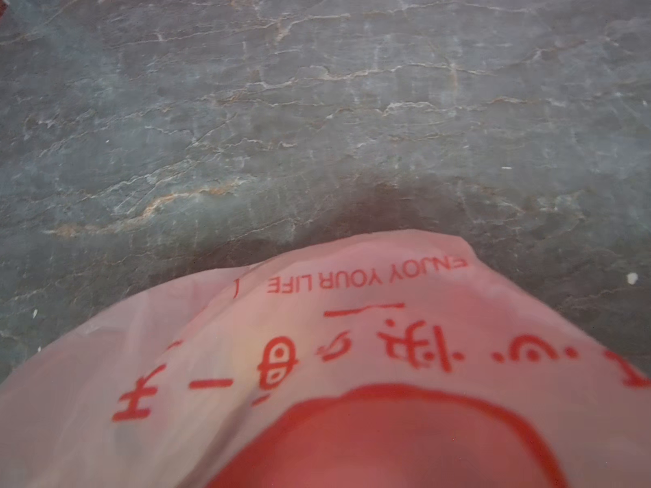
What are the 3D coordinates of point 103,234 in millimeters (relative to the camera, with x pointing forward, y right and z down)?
(235, -185, -8)

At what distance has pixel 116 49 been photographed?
0.978 ft

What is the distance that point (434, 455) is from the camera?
6.4 centimetres

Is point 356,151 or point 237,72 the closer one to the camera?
point 356,151

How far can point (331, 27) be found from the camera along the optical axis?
261 mm

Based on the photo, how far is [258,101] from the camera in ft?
0.818

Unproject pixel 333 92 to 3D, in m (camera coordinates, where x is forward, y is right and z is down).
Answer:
(0.239, 0.007, -0.126)

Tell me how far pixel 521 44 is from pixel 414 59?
0.089 m

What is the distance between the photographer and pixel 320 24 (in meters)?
0.264

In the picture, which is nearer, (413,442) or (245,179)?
(413,442)

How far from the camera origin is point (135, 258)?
0.734ft

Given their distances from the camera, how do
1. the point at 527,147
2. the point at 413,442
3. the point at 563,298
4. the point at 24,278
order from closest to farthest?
the point at 413,442 → the point at 563,298 → the point at 527,147 → the point at 24,278

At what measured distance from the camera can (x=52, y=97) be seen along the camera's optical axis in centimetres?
29.2

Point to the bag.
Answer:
[199,380]

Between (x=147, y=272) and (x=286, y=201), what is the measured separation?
0.396 ft

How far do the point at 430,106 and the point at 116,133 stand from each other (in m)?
0.288

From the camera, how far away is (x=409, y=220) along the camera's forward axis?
0.650ft

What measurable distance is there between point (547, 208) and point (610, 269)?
5.0 cm
